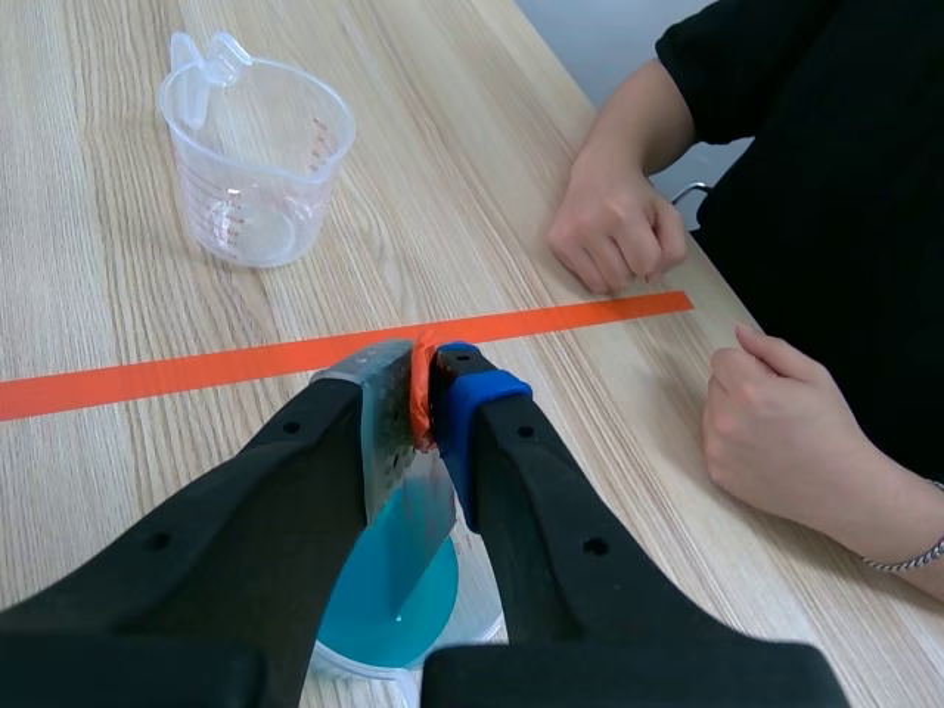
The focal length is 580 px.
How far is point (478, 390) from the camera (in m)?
0.104
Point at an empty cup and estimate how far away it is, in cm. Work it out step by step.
Pixel: (258, 148)
Opposite edges: (203, 248), (273, 60)
Size in pixels = √((273 − 203)² + (248 − 60)²) = 201 px
Real size ≈ 11.1 cm
Depth = focal length × real size / size in pixels = 580 × 11.1 / 201 = 32.0 cm
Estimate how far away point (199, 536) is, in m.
0.063
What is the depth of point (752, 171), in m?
0.533
